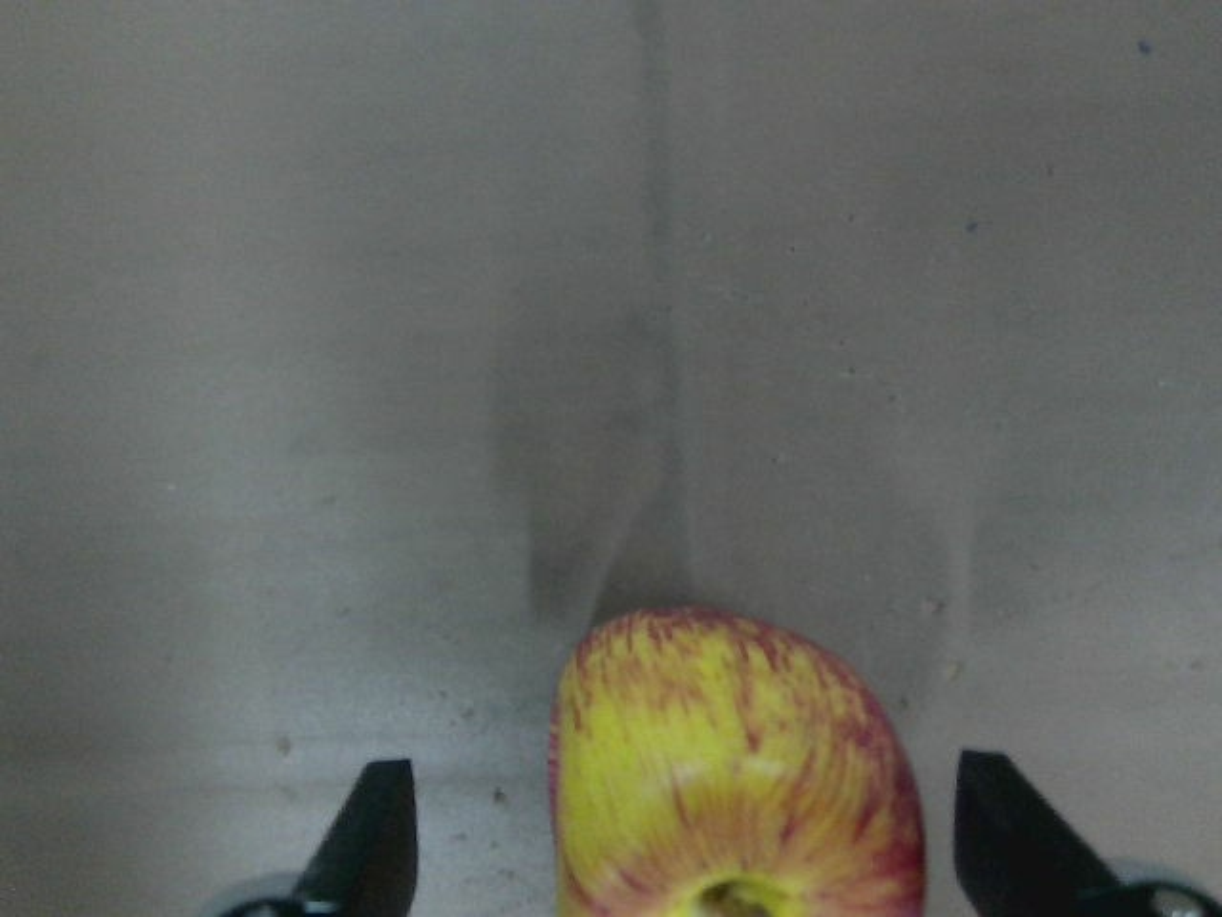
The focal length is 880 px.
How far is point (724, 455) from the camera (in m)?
0.177
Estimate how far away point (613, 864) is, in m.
0.123
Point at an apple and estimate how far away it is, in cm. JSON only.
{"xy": [732, 774], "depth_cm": 12.1}
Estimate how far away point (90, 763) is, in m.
0.186
